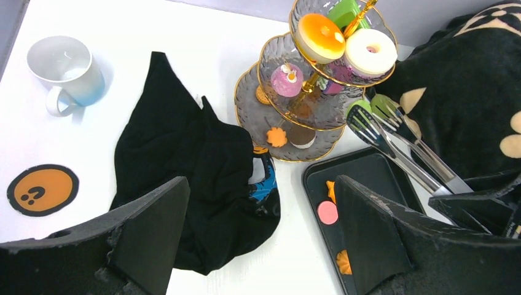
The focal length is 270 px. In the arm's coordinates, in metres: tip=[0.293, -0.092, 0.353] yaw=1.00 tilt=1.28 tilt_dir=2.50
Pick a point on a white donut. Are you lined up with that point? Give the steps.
White donut: pixel (372, 55)
Spot straight below the gripper: (219, 227)
Error right in the picture ≈ 0.165 m
Error up in the picture ≈ 0.197 m
Picture right, in the arm's axes = (cos(yaw), sin(yaw)) = (cos(1.00), sin(1.00)) = (0.540, 0.841)
Picture up, in the arm's axes = (-sin(yaw), cos(yaw)) = (-0.841, 0.540)
Move = error right × picture right + error up × picture up = 0.165 × (0.540, 0.841) + 0.197 × (-0.841, 0.540) = (-0.077, 0.245) m
Target = tip + move = (0.293, -0.092) + (-0.077, 0.245) = (0.216, 0.153) m
Distance to move = √((-0.077)² + 0.245²) = 0.257 m
Lined up (within 0.02 m)? 0.257 ≥ 0.02, so no
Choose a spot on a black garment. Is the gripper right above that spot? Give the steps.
Black garment: pixel (176, 142)
Spot straight below the gripper: (219, 227)
Error right in the picture ≈ -0.078 m
Error up in the picture ≈ 0.140 m
Picture right, in the arm's axes = (cos(yaw), sin(yaw)) = (cos(1.00), sin(1.00)) = (0.540, 0.841)
Picture up, in the arm's axes = (-sin(yaw), cos(yaw)) = (-0.841, 0.540)
Move = error right × picture right + error up × picture up = -0.078 × (0.540, 0.841) + 0.140 × (-0.841, 0.540) = (-0.160, 0.010) m
Target = tip + move = (0.293, -0.092) + (-0.160, 0.010) = (0.133, -0.082) m
Distance to move = √((-0.160)² + 0.010²) = 0.160 m
Lined up (within 0.02 m)? 0.160 ≥ 0.02, so no
